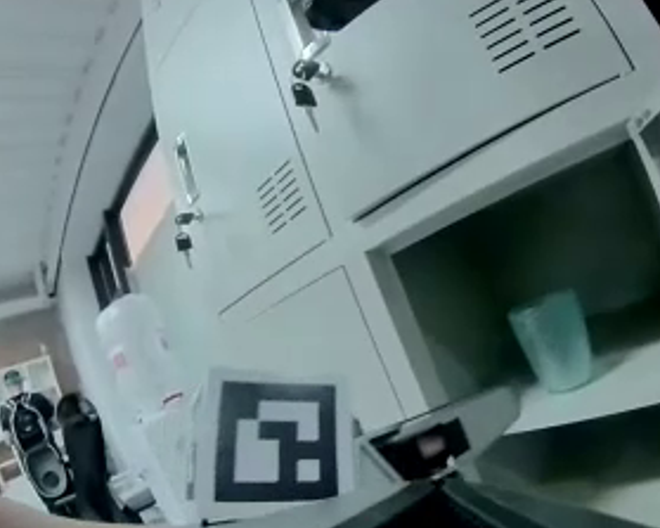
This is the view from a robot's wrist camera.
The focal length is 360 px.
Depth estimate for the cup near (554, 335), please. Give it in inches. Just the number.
11.7
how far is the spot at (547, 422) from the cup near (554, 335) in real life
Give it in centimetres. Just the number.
8.8
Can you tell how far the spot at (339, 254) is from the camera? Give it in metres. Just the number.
0.359
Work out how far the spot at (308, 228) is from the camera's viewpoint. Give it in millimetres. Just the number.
386
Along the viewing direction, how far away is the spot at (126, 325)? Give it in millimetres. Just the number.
1424
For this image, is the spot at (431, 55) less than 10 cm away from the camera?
No
